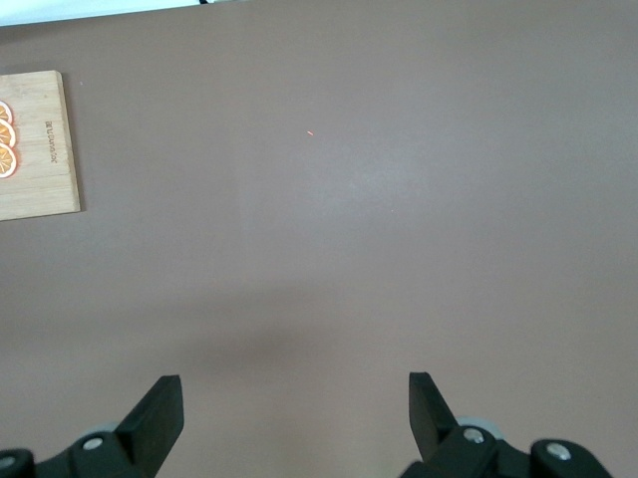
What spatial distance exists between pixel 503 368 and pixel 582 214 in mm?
307

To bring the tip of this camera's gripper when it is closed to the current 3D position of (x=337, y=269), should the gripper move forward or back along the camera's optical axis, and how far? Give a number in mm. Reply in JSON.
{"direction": "forward", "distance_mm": 512}

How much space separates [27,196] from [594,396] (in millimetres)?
1064

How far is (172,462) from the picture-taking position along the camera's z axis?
2.258 feet

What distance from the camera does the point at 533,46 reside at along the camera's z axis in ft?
2.165

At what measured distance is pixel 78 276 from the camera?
67.3 centimetres

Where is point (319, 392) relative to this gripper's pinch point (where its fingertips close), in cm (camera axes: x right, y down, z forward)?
(0.8, 21.2, 52.2)

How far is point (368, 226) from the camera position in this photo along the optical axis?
0.672 meters

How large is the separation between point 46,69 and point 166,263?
392 mm

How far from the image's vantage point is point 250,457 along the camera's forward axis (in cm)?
69.0

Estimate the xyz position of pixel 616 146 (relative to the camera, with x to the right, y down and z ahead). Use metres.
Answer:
(0.517, -0.164, 0.669)

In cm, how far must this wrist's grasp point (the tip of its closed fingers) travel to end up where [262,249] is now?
51.9

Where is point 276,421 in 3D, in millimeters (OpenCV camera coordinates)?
(-80, 325, 687)

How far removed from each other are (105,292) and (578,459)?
2.404ft

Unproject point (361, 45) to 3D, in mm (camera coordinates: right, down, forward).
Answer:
(69, -336, 659)

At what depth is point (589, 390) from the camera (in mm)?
688

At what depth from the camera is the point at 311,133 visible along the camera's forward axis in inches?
26.17

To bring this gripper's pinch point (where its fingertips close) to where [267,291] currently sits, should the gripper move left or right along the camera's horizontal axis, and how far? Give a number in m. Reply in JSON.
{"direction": "left", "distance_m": 0.083}

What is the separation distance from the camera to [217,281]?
0.675m

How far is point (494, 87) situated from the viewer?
0.663 m

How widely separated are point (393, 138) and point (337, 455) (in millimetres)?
573

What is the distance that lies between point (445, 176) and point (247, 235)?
358mm
